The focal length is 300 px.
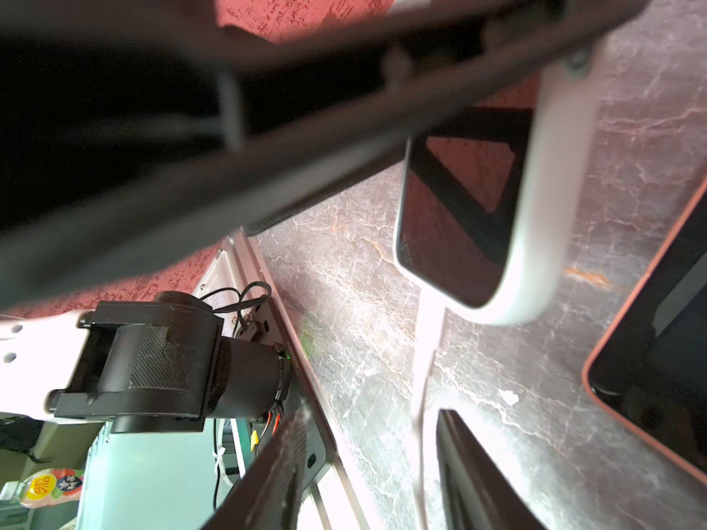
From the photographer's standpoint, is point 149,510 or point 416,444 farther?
point 149,510

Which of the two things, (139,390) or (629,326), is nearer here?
(629,326)

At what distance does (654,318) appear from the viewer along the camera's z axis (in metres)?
0.13

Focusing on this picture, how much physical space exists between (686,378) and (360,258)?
0.721ft

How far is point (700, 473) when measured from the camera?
109mm

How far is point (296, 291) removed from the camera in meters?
0.34

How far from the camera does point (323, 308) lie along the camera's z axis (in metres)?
0.30

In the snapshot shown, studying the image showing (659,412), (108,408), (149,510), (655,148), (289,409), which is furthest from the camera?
(149,510)

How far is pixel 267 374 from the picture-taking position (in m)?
0.28

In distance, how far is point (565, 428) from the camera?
0.472 ft

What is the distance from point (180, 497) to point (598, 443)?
429 millimetres

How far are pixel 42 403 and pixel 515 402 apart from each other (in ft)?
0.93

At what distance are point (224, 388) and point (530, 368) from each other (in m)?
0.22

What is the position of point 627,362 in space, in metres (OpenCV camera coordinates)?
(0.127, 0.042, 0.132)

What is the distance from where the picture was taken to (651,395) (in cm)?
12.4

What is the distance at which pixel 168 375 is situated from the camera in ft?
0.68

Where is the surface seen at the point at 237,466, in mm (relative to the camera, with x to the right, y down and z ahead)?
(-114, 186, 304)

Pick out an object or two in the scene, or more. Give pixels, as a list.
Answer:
- phone (477, 219)
- white charging cable (423, 389)
